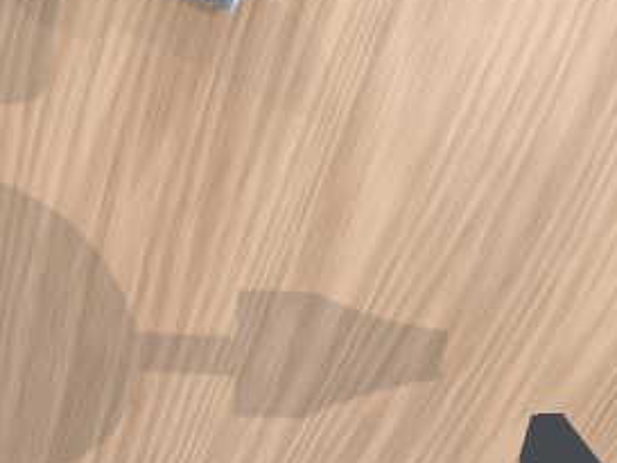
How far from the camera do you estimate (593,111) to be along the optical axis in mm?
123

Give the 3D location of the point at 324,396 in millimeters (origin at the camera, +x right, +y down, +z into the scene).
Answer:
(4, 36, 143)

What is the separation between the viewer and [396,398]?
144mm

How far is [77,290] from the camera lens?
13.1cm

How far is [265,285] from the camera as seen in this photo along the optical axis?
0.133 metres

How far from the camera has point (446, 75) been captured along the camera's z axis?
0.392 ft

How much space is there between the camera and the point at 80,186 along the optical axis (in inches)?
4.86

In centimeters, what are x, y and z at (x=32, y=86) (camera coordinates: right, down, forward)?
(-5.2, -2.8, 11.6)

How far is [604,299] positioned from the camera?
13.7cm

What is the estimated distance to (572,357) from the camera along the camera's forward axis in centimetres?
14.2

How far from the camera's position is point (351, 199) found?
127mm
